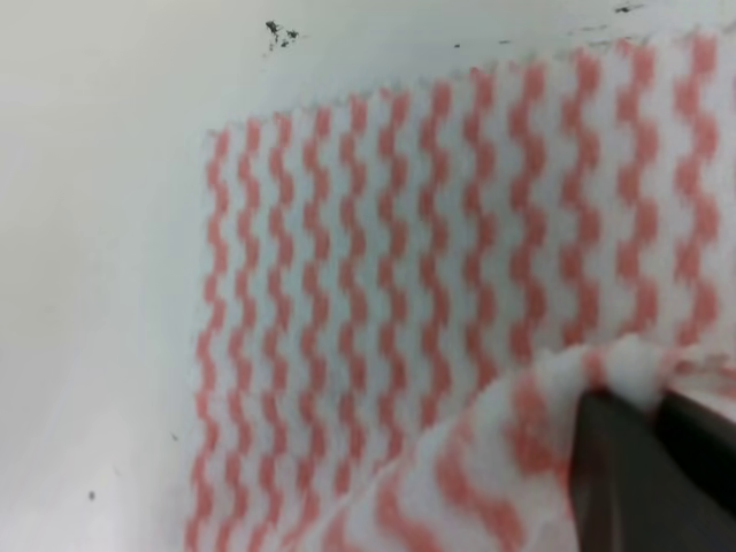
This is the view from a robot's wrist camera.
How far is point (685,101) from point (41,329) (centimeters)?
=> 25.1cm
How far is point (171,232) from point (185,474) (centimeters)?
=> 9.0cm
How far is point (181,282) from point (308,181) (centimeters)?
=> 6.3cm
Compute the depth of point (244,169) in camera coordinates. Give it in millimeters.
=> 255mm
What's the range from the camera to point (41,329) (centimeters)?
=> 29.4cm
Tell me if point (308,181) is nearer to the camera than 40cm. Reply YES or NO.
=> YES
